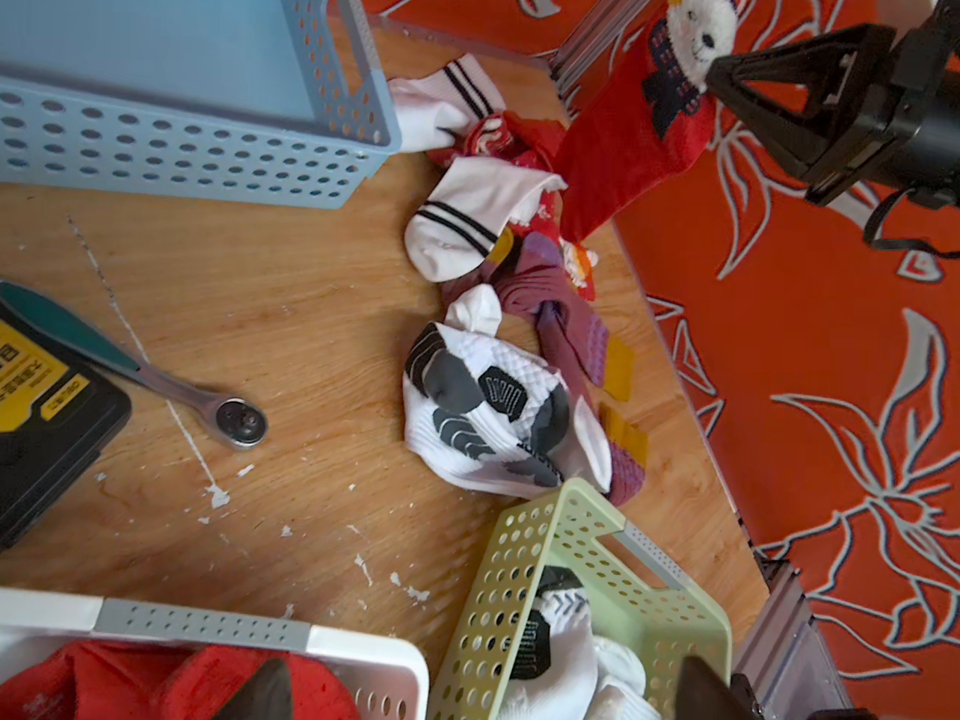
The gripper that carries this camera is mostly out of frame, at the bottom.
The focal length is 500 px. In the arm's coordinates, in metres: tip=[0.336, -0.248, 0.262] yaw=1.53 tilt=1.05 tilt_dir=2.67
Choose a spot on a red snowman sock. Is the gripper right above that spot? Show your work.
Red snowman sock: pixel (632, 143)
Where the gripper would land: (216, 663)
Gap right in the picture ≈ 0.186 m
Gap up in the picture ≈ 0.329 m
Picture right, in the arm's axes = (cos(yaw), sin(yaw)) = (cos(1.53), sin(1.53)) = (0.041, 0.999)
Picture up, in the arm's axes = (-sin(yaw), cos(yaw)) = (-0.999, 0.041)
Move = gap right × picture right + gap up × picture up = 0.186 × (0.041, 0.999) + 0.329 × (-0.999, 0.041) = (-0.321, 0.199) m
Target = tip + move = (0.336, -0.248) + (-0.321, 0.199) = (0.015, -0.049) m
Length of the move = √((-0.321)² + 0.199²) = 0.378 m
Lined up (within 0.02 m)? 0.378 ≥ 0.02, so no
